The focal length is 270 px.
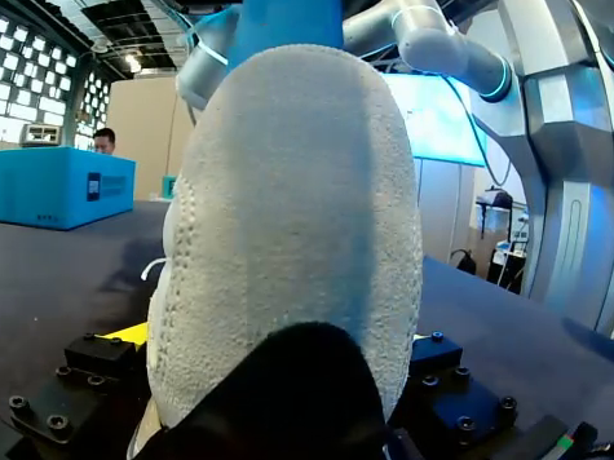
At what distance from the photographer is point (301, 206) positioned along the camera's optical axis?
0.064m

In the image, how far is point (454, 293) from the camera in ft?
0.947

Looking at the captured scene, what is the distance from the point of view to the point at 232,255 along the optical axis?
61 mm

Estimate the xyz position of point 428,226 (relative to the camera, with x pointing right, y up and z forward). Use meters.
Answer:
(1.220, 0.022, 2.546)

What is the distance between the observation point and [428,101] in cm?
173.1

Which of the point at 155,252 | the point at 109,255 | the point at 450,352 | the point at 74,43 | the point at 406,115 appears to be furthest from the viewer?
the point at 74,43

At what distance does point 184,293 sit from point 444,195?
2.847 m

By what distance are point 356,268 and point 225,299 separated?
3.1 centimetres

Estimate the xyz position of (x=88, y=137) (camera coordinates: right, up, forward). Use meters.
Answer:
(-4.502, 1.935, 4.120)

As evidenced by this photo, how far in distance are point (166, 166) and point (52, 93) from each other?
4.782 metres

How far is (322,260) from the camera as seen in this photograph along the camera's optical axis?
0.206 feet

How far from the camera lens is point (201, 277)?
0.060 meters

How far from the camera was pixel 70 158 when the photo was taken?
0.995ft

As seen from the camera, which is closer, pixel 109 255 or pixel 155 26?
pixel 109 255

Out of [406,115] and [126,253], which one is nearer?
[126,253]

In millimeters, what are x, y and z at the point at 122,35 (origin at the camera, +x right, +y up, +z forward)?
(-3834, 4269, 3767)

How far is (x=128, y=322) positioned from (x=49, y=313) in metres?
0.063

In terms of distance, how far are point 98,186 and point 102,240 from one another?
199 mm

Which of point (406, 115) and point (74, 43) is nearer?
point (406, 115)

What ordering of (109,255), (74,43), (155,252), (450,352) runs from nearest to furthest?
(450,352) → (109,255) → (155,252) → (74,43)

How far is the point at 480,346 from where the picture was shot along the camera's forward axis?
0.168 metres

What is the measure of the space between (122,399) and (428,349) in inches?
4.27

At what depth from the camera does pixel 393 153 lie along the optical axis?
0.072m
